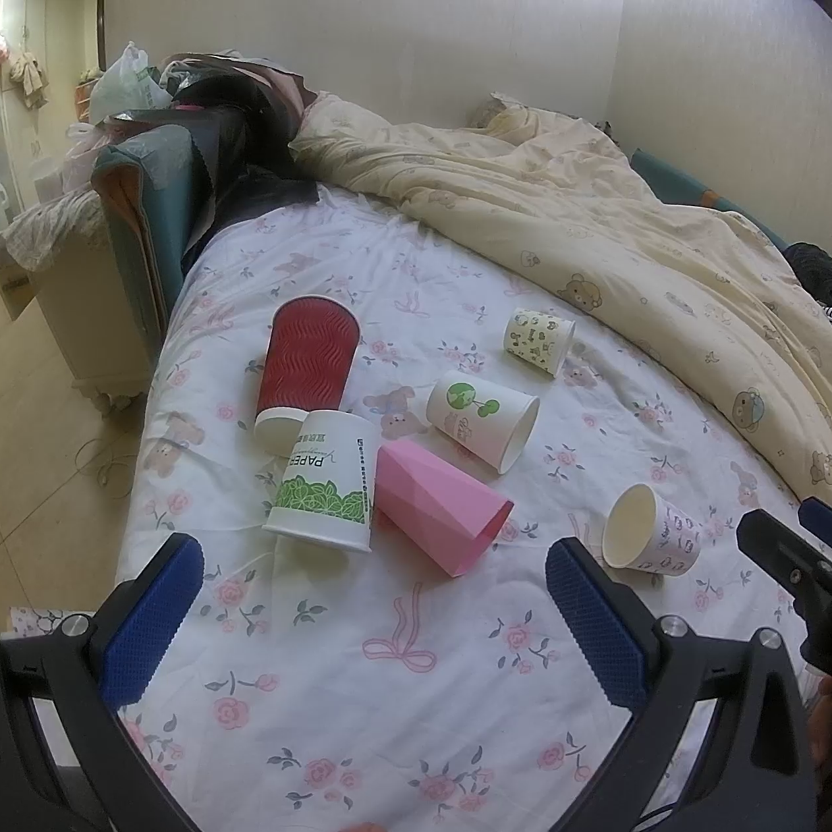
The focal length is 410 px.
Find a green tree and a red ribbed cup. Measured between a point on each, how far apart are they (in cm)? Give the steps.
Green tree: pixel (461, 394), depth: about 32.3 cm
Red ribbed cup: pixel (309, 369), depth: about 31.8 cm
Offset in the image plane: about 12.4 cm
Depth offset = 32.3 - 31.8 = 0.5 cm
Distance = sqrt(offset in the image plane^2 + depth offset^2) = sqrt(12.4^2 + 0.5^2) = 12.4 cm
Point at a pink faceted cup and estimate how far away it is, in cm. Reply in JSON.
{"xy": [437, 508], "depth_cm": 24.8}
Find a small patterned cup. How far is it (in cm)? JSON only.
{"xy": [539, 340], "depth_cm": 40.9}
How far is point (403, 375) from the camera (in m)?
0.406
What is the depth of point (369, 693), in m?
0.208
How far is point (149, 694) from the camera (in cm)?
17.3
